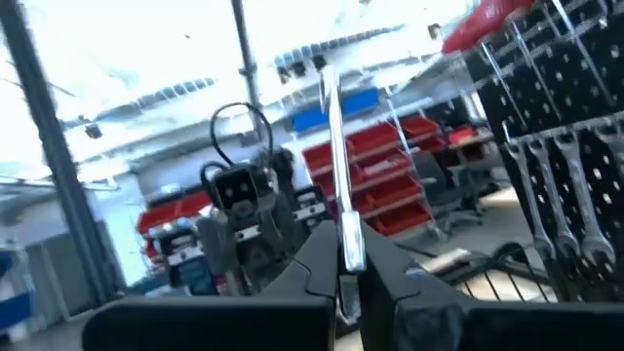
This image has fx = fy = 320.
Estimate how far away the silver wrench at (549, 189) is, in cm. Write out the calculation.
Physical size ≈ 13.6 cm
Edges: (533, 141), (570, 253)
Size in pixels = √((570 - 533)² + (253 - 141)²) = 118 px
Distance from the camera = focal length · physical size / size in pixels = 320 · 13.6 / 118 = 36.9 cm
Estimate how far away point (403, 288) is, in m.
0.062
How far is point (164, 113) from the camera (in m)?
4.301
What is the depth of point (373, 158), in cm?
356.5
